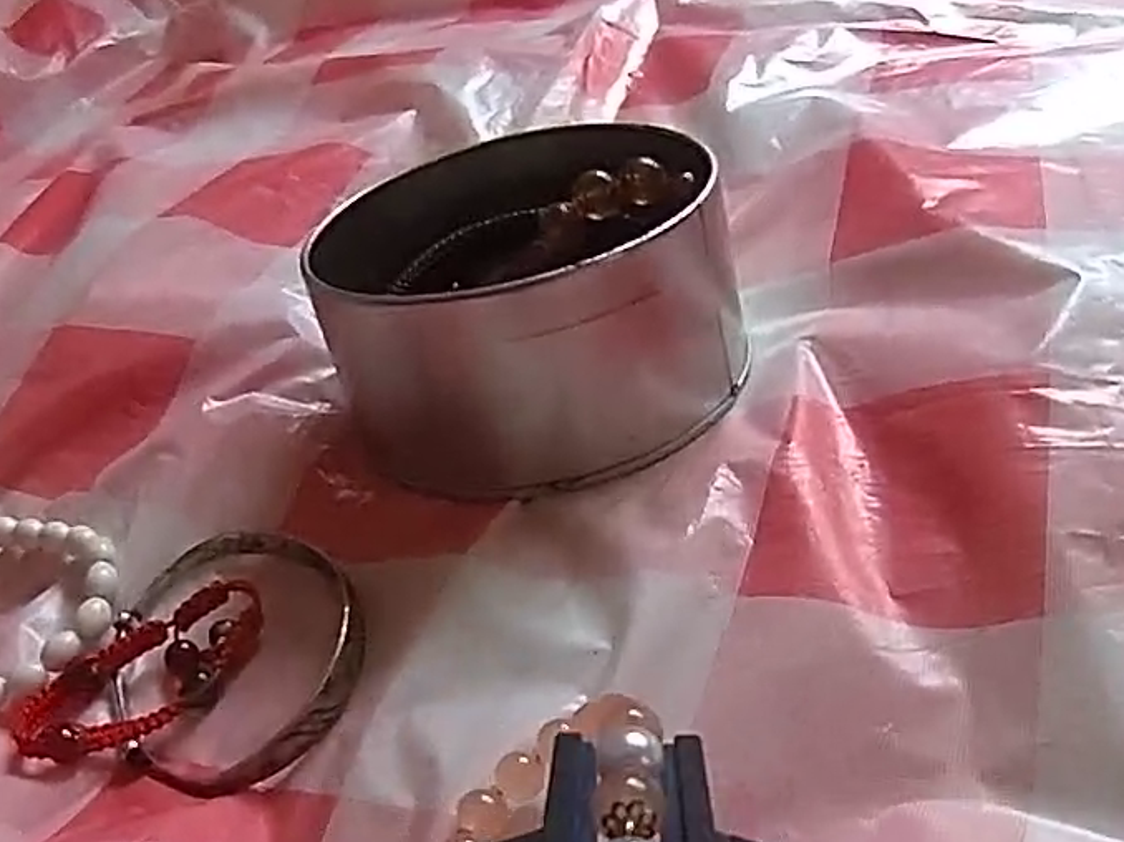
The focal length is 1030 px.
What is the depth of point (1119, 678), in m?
0.15
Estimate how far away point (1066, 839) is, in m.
0.13
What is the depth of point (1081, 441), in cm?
17.8
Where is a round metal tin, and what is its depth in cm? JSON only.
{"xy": [532, 372], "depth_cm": 19.9}
